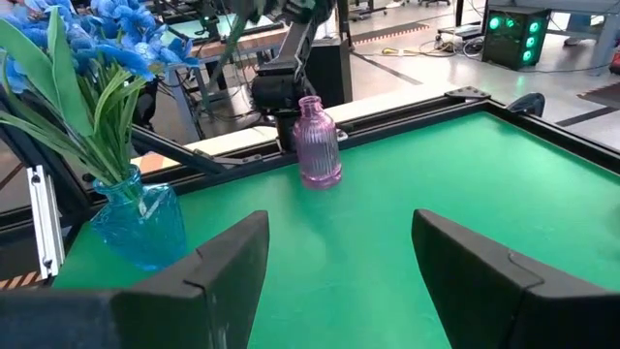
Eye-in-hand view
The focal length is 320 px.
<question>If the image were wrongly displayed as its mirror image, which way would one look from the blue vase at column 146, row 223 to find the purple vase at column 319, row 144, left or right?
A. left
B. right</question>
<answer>A</answer>
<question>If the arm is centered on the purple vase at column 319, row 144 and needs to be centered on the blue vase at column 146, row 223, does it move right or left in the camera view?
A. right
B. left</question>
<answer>B</answer>
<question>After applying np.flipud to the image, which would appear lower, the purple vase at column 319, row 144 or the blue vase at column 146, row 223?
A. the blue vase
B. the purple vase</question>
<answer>B</answer>
